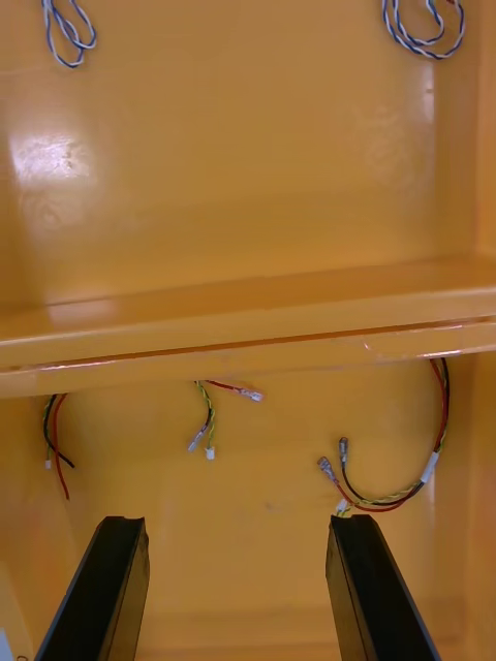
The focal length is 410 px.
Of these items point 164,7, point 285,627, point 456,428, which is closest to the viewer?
point 164,7

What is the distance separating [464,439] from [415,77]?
0.23 metres

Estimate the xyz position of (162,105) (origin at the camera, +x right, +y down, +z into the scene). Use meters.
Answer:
(-0.043, -0.127, 0.228)

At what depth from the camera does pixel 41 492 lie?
284 millimetres

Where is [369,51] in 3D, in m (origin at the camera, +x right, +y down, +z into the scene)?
(0.070, -0.150, 0.217)

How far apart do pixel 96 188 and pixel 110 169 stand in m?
0.01

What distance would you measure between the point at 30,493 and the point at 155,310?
0.525 ft

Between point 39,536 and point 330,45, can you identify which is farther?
point 39,536

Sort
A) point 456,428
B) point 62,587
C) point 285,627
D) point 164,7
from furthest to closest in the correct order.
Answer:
point 285,627, point 62,587, point 456,428, point 164,7

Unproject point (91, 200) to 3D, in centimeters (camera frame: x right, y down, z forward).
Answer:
(-8.9, -7.8, 24.4)

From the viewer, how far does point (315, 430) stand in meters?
0.28

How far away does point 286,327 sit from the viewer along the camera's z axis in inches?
7.75

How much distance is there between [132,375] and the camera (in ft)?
0.68

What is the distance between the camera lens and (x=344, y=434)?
28.0 centimetres

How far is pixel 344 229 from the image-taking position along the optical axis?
244 mm

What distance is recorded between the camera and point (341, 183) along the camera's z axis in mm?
237

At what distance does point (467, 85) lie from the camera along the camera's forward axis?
0.22m

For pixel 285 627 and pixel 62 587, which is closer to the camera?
pixel 62 587

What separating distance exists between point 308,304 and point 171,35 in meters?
0.16

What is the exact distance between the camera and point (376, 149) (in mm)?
231

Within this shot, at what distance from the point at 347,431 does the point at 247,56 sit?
0.24m

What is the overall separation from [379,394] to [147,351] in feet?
0.52

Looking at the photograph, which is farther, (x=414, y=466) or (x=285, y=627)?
(x=285, y=627)
